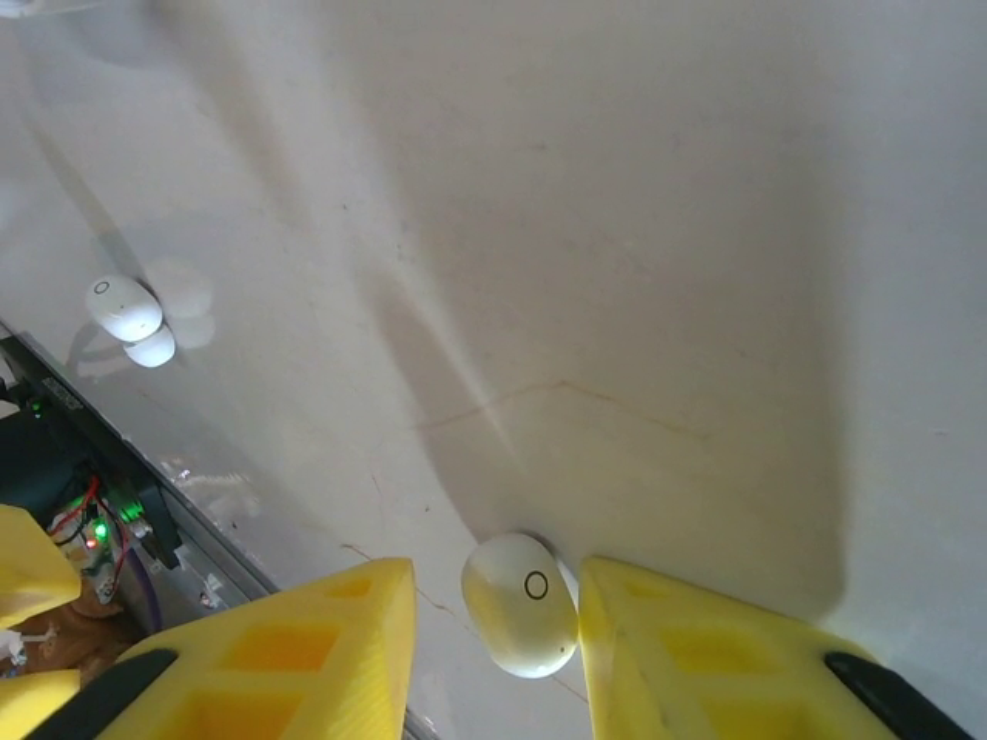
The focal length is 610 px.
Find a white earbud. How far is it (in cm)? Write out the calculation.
Location: (121, 304)
Edge pixels: (96, 280), (151, 335)
Size in pixels = √((151 - 96)² + (335 - 280)²) = 78 px
Real size ≈ 2.0 cm
Distance from the camera = focal length · real size / size in pixels = 610 · 2.0 / 78 = 15.6 cm
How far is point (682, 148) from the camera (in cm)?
5.4
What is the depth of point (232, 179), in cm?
11.1
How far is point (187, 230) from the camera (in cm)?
13.4
